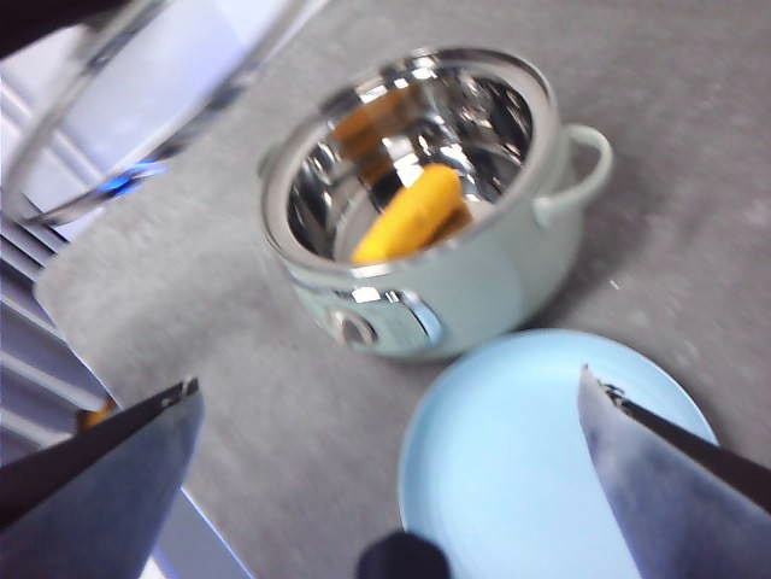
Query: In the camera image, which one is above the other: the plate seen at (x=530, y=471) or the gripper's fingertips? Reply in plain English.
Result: The gripper's fingertips appear above the plate seen at (x=530, y=471) in the camera image.
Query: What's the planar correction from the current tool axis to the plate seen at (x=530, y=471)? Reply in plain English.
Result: Move the gripper 9.3 cm right and 17.7 cm down.
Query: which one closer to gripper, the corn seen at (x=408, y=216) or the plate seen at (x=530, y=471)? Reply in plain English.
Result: closer: the plate
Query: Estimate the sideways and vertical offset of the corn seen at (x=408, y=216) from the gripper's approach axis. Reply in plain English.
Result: To center the corn seen at (x=408, y=216) on the tool axis, the gripper moves 1.2 cm right and 3.3 cm down.
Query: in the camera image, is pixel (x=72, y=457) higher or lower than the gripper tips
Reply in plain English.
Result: Pixel (x=72, y=457) is lower in the camera image.
